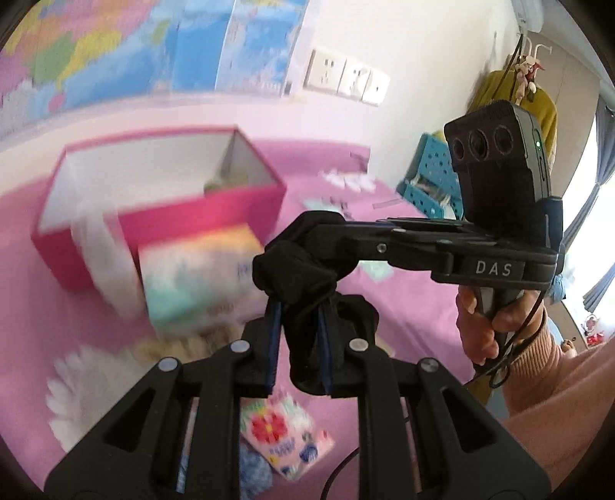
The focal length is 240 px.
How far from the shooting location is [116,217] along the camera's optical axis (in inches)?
5.40

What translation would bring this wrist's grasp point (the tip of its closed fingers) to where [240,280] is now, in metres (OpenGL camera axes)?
(-0.050, 0.002, -0.065)

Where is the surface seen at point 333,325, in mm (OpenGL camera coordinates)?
(14, -34, -91)

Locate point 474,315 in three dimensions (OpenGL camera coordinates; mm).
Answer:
(124, -52, -127)

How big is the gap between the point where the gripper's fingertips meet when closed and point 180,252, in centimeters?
12.8

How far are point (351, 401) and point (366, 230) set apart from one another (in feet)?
0.575

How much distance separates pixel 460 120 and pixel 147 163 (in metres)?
0.384

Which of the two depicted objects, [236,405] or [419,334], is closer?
[236,405]

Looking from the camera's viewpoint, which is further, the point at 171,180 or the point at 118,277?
the point at 171,180

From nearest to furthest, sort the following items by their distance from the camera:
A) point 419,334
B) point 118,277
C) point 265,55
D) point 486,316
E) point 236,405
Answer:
1. point 236,405
2. point 486,316
3. point 118,277
4. point 419,334
5. point 265,55

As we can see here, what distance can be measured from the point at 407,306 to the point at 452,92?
90.8 centimetres

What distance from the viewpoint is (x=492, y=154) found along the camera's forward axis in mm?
101

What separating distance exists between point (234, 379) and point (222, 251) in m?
0.161

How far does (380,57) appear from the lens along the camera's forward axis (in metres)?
0.416

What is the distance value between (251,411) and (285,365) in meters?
0.063

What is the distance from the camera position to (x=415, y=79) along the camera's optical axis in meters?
0.521

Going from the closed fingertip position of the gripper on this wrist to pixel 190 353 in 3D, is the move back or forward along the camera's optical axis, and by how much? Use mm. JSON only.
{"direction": "forward", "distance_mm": 23}

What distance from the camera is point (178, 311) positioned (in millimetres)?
160

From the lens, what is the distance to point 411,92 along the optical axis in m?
0.551

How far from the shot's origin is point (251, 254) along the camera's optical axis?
220mm

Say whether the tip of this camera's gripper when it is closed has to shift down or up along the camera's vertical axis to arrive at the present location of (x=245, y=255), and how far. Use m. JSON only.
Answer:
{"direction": "up", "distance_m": 0.022}

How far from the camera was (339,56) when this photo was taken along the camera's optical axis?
0.373m

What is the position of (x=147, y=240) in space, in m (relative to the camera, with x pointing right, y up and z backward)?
(-0.144, 0.002, -0.192)

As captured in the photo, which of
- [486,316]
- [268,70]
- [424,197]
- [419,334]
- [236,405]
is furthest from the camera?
[424,197]

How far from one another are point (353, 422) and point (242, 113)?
47.7 centimetres

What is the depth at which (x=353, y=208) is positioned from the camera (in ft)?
1.421

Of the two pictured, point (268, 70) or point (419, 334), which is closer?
point (419, 334)
